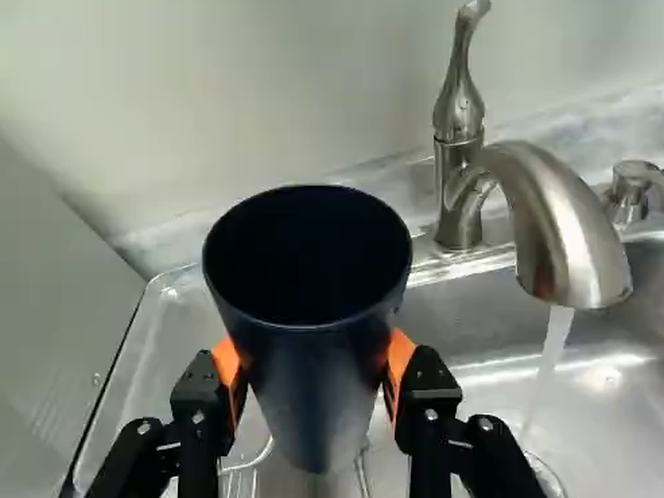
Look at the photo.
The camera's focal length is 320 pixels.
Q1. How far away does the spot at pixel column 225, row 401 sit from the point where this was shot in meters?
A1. 0.124 m

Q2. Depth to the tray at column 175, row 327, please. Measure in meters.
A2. 0.477 m

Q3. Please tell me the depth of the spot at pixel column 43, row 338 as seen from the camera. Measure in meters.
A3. 0.328 m

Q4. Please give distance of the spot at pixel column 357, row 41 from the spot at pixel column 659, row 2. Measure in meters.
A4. 0.330 m

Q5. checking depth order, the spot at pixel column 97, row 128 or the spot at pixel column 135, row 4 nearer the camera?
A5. the spot at pixel column 135, row 4

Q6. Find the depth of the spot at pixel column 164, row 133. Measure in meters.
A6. 0.424 m

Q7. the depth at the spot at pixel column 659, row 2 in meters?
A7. 0.375 m

